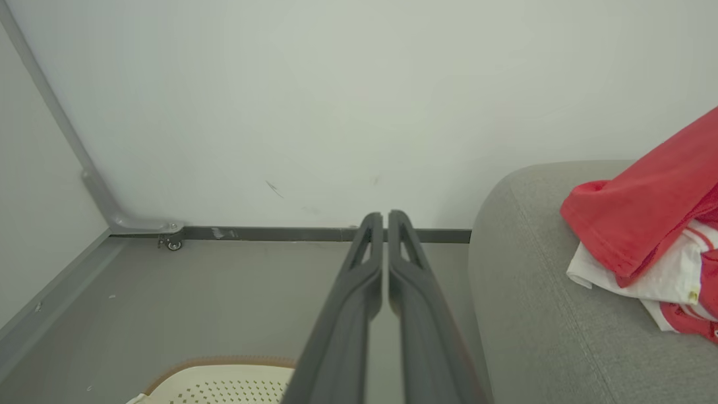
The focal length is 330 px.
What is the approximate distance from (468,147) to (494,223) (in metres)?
0.288

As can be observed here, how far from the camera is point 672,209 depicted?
231mm

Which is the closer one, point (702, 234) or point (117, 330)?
point (702, 234)

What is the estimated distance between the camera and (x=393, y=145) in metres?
0.770

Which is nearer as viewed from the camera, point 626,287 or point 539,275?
point 626,287

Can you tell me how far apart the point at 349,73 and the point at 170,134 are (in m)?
0.484

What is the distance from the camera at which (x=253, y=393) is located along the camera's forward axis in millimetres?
546

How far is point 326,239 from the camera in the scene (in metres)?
0.953

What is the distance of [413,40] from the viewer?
0.647m

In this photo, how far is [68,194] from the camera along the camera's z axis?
859 millimetres

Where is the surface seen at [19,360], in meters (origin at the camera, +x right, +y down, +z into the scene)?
(-0.771, 0.356, 0.693)

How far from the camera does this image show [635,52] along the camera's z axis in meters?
0.589

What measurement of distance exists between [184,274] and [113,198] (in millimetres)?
332

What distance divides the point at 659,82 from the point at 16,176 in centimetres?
136.3

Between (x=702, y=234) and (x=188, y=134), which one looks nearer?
(x=702, y=234)

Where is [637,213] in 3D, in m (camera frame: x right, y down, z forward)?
(0.230, 0.009, 0.258)

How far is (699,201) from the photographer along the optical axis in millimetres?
218

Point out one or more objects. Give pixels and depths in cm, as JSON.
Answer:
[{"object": "seat", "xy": [539, 343], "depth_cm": 32.2}]
